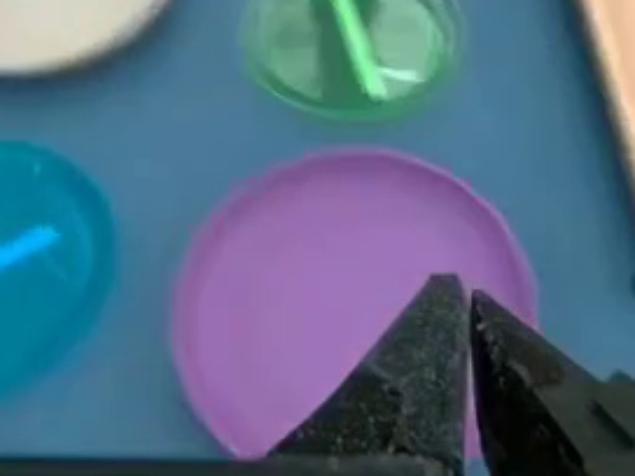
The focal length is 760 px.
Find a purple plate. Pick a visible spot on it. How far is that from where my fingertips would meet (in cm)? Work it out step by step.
Where the fingertips would meet: pixel (453, 301), depth ≈ 10.9 cm
Purple plate: pixel (323, 246), depth ≈ 44.0 cm
Ahead = object depth - fingertip depth = 44.0 - 10.9 = 33.1 cm
Right of the fingertips ≈ -4.4 cm
Down from the fingertips ≈ 2.4 cm
Straight-line distance = √(ahead² + right² + down²) = √(33.1² + (-4.4)² + 2.4²) = 33.5 cm
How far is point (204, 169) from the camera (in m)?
0.473
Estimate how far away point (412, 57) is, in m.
0.524
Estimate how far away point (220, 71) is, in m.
0.513
